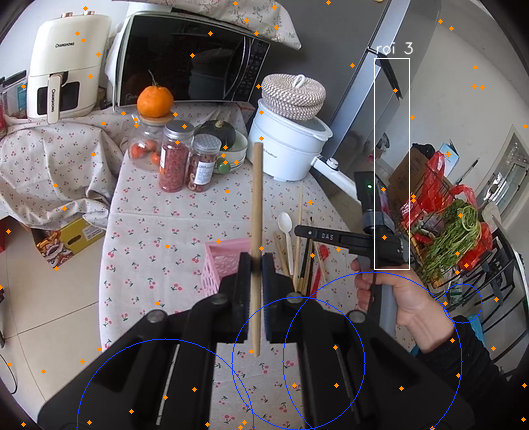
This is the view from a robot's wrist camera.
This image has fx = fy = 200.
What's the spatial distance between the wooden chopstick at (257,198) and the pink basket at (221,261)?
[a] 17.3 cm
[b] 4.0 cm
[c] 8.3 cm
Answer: [a] 17.3 cm
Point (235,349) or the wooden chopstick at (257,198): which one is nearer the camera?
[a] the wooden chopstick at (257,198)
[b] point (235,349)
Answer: [a] the wooden chopstick at (257,198)
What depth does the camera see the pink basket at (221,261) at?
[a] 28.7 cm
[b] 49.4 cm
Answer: [a] 28.7 cm
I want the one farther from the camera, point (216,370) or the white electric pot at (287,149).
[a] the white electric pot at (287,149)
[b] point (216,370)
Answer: [a] the white electric pot at (287,149)
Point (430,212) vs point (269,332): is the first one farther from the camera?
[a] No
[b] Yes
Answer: [b] Yes
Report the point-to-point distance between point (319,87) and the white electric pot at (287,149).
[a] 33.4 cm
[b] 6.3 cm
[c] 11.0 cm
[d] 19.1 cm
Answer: [d] 19.1 cm
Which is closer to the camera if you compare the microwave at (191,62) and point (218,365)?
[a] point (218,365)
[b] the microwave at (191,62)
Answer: [a] point (218,365)
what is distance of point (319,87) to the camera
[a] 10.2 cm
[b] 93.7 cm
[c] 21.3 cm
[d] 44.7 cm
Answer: [d] 44.7 cm
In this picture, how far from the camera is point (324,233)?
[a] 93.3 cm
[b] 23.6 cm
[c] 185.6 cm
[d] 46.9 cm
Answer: [b] 23.6 cm
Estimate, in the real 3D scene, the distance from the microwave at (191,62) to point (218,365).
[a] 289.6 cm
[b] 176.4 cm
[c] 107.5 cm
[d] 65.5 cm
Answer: [d] 65.5 cm
